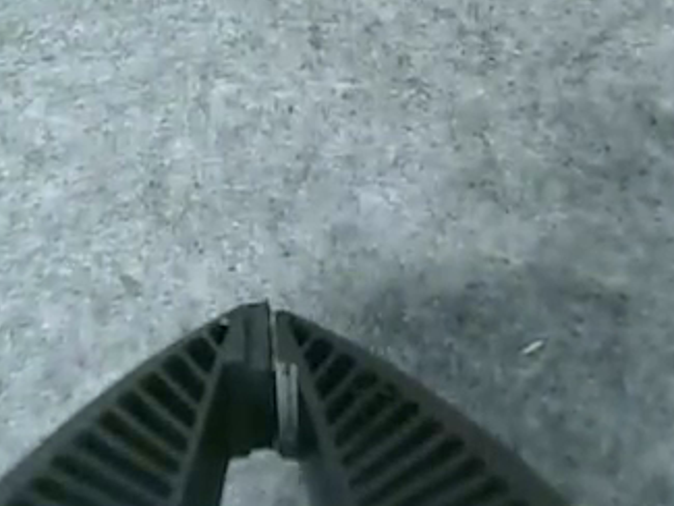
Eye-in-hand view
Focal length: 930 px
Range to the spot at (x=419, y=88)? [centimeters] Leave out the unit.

19.0

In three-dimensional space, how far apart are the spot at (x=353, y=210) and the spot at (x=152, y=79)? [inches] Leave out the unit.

2.1

